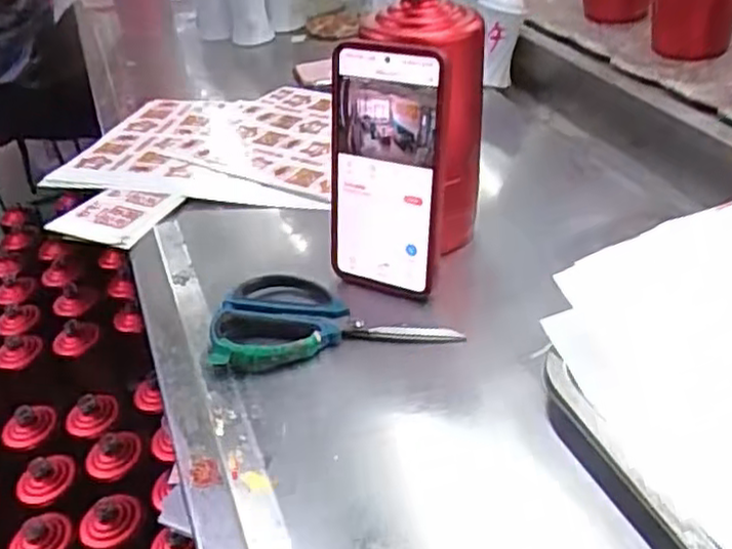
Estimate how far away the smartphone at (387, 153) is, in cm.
50.3
